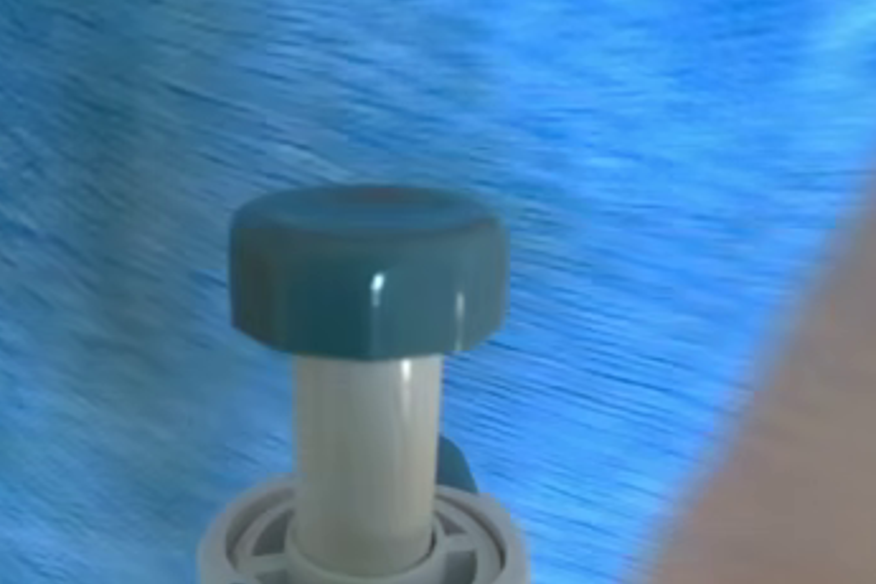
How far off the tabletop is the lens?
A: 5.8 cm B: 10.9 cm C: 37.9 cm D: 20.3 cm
D
